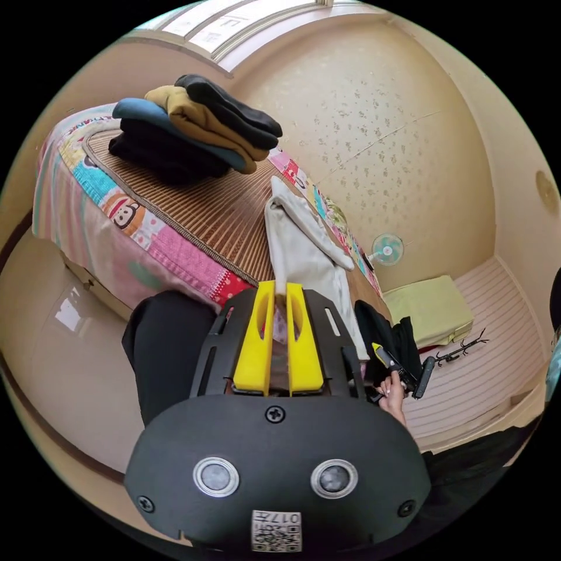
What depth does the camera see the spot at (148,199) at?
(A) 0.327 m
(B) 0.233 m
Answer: B
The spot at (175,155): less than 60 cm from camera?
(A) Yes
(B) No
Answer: A
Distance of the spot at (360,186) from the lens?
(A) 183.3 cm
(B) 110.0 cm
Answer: A
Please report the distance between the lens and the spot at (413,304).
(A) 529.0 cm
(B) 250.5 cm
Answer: B
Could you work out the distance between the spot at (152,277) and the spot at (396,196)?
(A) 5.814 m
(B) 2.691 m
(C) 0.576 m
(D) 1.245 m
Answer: B
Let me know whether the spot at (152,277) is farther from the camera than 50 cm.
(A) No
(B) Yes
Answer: A
